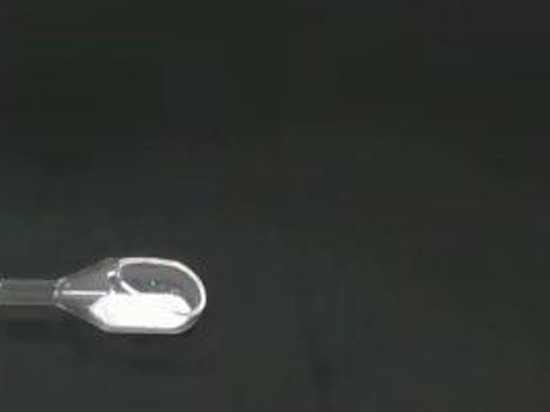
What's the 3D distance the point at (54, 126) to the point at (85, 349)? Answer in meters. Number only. 0.151
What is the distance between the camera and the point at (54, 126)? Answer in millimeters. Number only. 686
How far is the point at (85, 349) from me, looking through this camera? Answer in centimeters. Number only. 58.9
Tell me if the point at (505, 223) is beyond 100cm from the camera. nope
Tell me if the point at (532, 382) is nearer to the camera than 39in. yep
